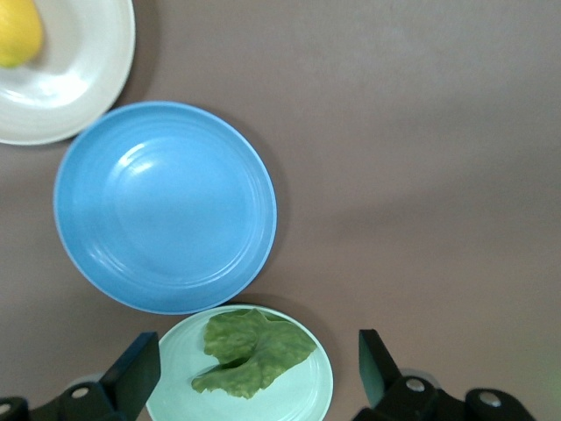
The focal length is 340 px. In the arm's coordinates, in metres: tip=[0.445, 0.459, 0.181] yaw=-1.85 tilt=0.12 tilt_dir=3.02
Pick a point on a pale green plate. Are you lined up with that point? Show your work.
Pale green plate: pixel (307, 395)
Where the gripper would land: (265, 236)
Offset right in the picture ~ 0.041 m
Offset up in the picture ~ -0.191 m
Picture right, in the arm's axes = (cos(yaw), sin(yaw)) = (cos(-1.85), sin(-1.85)) = (-0.276, -0.961)
Picture up, in the arm's axes = (-sin(yaw), cos(yaw)) = (0.961, -0.276)
Move = offset right * picture right + offset up * picture up = 0.041 * (-0.276, -0.961) + (-0.191) * (0.961, -0.276) = (-0.195, 0.013) m
New position = tip + move = (0.445, 0.459) + (-0.195, 0.013) = (0.250, 0.472) m
Length of the move = sqrt((-0.195)**2 + 0.013**2) = 0.195 m
Lined up (within 0.02 m)? 0.195 >= 0.02, so no
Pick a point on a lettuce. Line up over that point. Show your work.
Lettuce: pixel (249, 352)
Where the gripper would land: (265, 236)
Offset right in the picture ~ -0.021 m
Offset up in the picture ~ -0.135 m
Picture right, in the arm's axes = (cos(yaw), sin(yaw)) = (cos(-1.85), sin(-1.85)) = (-0.276, -0.961)
Picture up, in the arm's axes = (-sin(yaw), cos(yaw)) = (0.961, -0.276)
Move = offset right * picture right + offset up * picture up = -0.021 * (-0.276, -0.961) + (-0.135) * (0.961, -0.276) = (-0.124, 0.057) m
New position = tip + move = (0.445, 0.459) + (-0.124, 0.057) = (0.321, 0.516) m
Length of the move = sqrt((-0.124)**2 + 0.057**2) = 0.136 m
Already lined up (within 0.02 m)? 0.136 >= 0.02, so no
